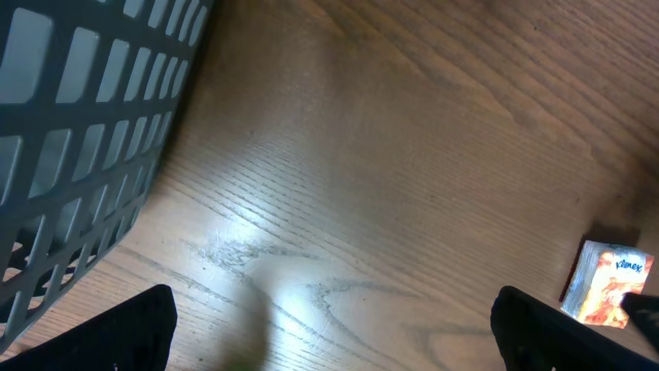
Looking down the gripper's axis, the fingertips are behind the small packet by 16 centimeters.
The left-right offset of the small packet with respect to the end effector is 25 centimeters right.
